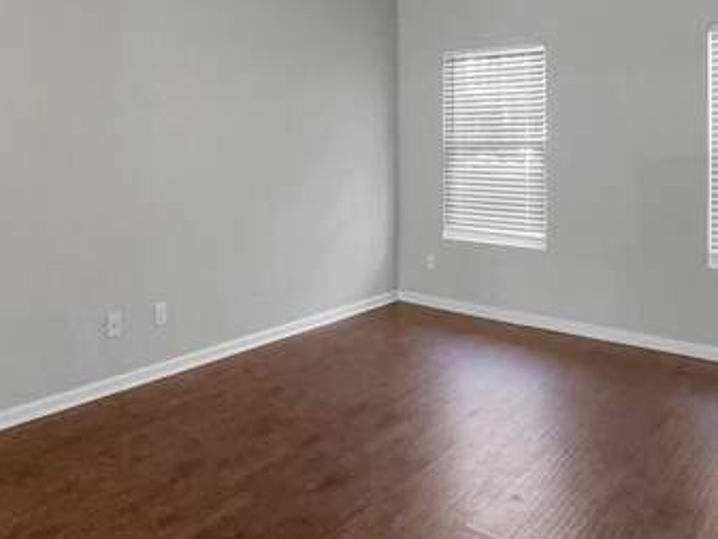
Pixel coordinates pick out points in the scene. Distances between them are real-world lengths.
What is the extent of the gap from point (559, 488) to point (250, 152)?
114 inches

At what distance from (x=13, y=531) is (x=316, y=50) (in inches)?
149

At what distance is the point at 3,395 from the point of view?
135 inches

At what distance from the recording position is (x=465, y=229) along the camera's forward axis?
578 cm

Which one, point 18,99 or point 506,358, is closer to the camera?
point 18,99

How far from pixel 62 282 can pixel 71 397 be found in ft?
2.00

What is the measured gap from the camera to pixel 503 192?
217 inches

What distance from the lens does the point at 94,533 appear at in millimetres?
2480

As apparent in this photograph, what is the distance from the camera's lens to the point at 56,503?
2.70 m

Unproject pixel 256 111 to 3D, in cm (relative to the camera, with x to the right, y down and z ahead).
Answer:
(-67, -102, 473)

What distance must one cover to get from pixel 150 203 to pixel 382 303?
8.05 feet

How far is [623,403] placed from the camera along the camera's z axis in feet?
12.4

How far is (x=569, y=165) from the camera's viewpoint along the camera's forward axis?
5111mm

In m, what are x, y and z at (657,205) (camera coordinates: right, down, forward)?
(1.92, -0.40, 4.73)

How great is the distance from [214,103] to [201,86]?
133mm

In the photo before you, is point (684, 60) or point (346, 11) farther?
point (346, 11)

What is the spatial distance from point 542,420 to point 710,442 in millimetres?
742

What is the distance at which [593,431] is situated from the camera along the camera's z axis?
341cm

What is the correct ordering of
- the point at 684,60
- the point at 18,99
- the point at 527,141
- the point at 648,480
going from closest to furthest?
the point at 648,480 < the point at 18,99 < the point at 684,60 < the point at 527,141

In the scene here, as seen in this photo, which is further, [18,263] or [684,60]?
[684,60]

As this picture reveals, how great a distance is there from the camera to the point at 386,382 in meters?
4.11

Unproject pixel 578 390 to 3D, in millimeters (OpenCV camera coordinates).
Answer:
(1204, 675, 3976)

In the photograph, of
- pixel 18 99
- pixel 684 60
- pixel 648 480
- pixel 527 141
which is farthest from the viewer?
pixel 527 141
